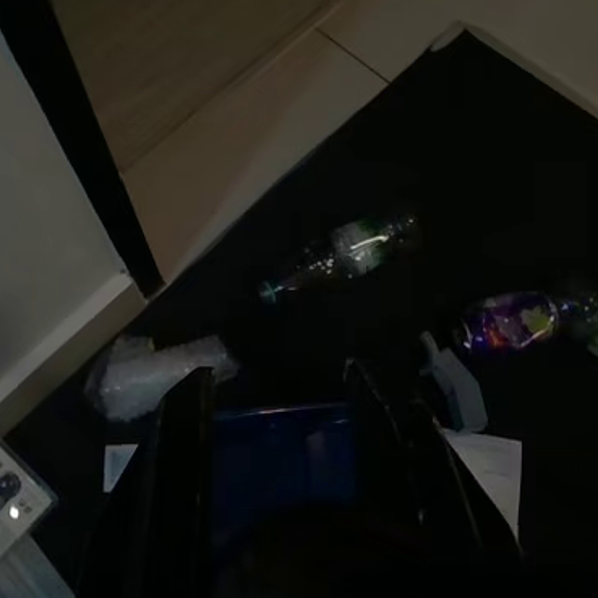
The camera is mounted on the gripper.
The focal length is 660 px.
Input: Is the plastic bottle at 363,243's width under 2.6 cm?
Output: no
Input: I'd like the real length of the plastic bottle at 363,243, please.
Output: It's about 18.5 cm long.
